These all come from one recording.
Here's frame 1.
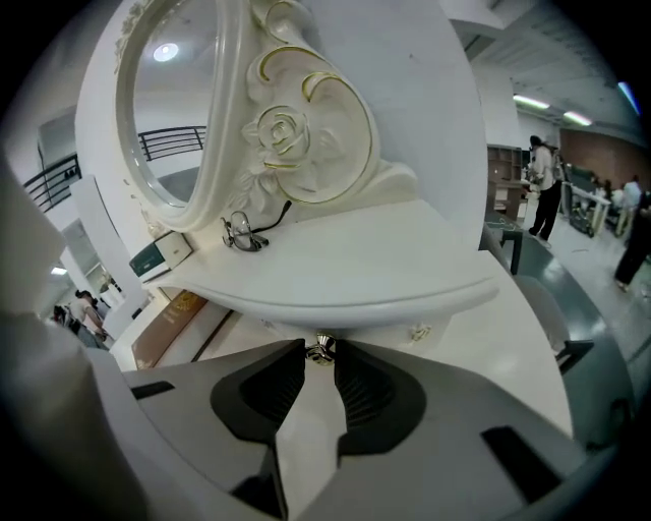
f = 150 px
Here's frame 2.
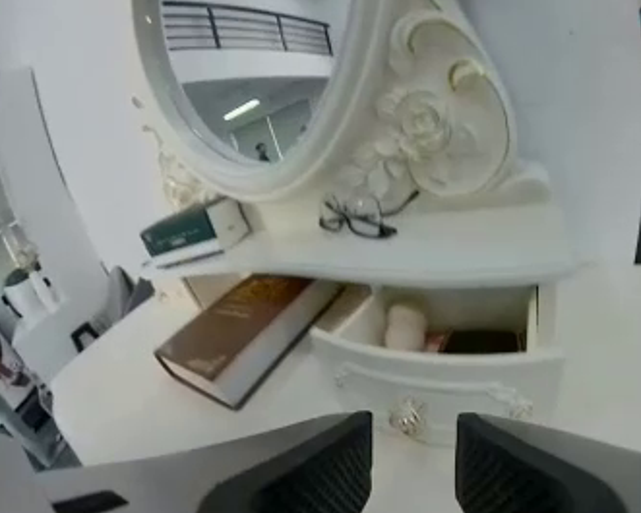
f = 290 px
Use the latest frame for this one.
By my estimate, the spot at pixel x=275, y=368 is 31.6cm from the camera.
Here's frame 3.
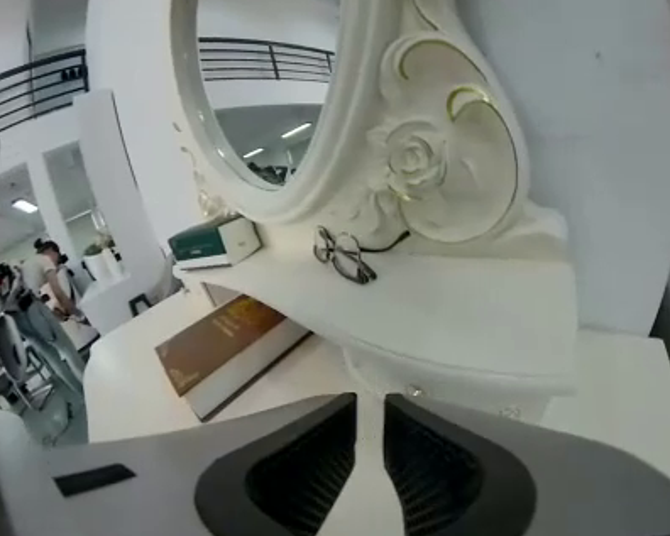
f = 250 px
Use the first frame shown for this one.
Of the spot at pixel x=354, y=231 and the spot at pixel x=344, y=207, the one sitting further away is the spot at pixel x=344, y=207.
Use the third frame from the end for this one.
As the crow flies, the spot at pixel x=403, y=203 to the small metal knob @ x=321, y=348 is 15.5cm.
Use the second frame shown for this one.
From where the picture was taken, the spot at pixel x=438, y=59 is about 23.3cm away.
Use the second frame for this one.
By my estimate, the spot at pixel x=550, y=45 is 18.5cm from the camera.
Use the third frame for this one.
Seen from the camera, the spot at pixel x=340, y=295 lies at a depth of 22.9cm.
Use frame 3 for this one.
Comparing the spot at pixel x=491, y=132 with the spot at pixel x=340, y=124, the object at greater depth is the spot at pixel x=340, y=124.
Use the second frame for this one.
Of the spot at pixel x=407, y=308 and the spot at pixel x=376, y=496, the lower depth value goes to the spot at pixel x=376, y=496.
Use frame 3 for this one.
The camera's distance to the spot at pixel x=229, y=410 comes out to 25.3cm.
